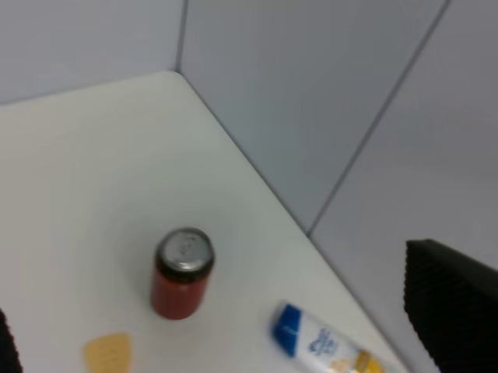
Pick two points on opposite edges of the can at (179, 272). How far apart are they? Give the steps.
Real span ≈ 6.1 cm
Endpoints: (154, 264), (207, 281)
Span in the image = √((207 − 154)² + (281 − 264)²) = 56 px
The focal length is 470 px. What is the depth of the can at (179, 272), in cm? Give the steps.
Distance = focal length × real span / span in the image = 470 × 6.1 / 56 = 51.2 cm
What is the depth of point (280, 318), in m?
0.57
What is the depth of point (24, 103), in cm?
71.1
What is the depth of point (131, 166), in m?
0.69
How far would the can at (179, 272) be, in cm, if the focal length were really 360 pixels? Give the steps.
Distance = focal length × real span / span in the image = 360 × 6.1 / 56 = 39.2 cm
